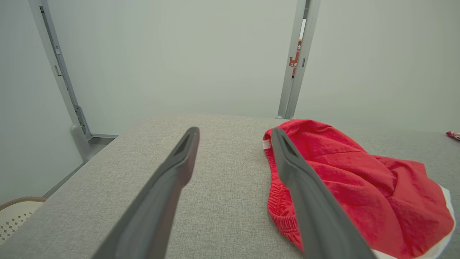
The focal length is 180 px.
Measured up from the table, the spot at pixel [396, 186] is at 1.5 inches.
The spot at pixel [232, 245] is 0.0 inches above the table.
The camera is 8.3 inches above the table.
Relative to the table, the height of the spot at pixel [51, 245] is 0.0 inches.
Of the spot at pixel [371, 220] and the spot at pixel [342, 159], the spot at pixel [342, 159] is higher.
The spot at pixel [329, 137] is 2.1 inches above the table.
